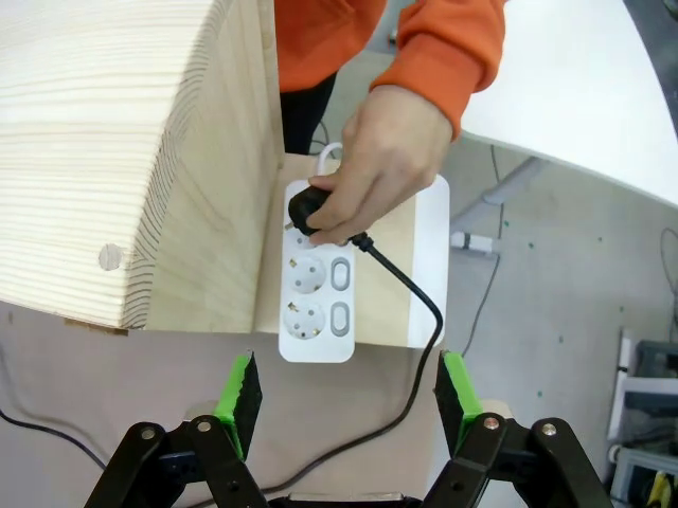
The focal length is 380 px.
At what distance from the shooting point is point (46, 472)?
35.2cm

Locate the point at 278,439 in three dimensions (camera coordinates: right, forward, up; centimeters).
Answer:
(-7.5, 40.2, -20.3)

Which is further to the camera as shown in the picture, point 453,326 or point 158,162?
point 453,326

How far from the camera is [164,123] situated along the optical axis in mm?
104

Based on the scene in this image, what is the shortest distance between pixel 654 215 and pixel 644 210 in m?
0.090

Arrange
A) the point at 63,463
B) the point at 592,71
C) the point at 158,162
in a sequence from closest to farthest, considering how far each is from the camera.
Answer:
1. the point at 158,162
2. the point at 63,463
3. the point at 592,71

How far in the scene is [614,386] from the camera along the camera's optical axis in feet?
4.567

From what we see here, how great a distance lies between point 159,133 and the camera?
0.338ft

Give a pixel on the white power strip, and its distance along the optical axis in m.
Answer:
(319, 307), 0.346 m

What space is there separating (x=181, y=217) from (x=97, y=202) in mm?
40

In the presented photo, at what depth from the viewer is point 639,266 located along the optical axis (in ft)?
5.002

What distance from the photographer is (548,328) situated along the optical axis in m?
1.406

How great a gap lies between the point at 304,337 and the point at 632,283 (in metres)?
1.857

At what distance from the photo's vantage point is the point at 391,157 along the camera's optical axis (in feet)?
0.798

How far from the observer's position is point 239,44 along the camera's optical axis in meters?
0.163

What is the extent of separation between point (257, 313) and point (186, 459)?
0.953 ft

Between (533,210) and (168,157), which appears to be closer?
(168,157)

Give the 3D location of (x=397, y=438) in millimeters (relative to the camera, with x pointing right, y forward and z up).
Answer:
(63, 416, -207)
